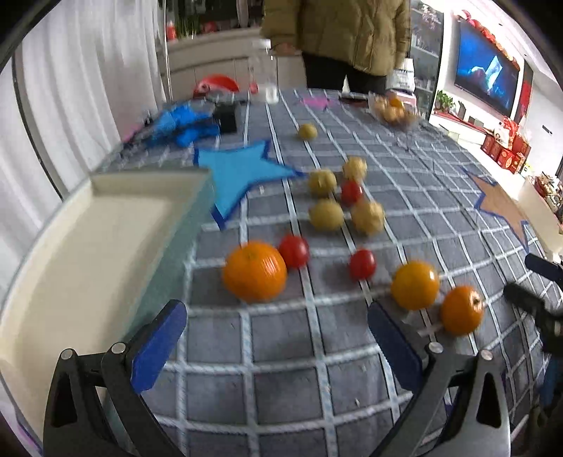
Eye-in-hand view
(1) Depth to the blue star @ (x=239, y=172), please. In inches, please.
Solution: 9.3in
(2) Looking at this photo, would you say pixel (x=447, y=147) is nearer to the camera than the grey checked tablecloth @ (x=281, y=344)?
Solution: No
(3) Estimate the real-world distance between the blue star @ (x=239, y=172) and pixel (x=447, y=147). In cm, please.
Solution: 41.2cm
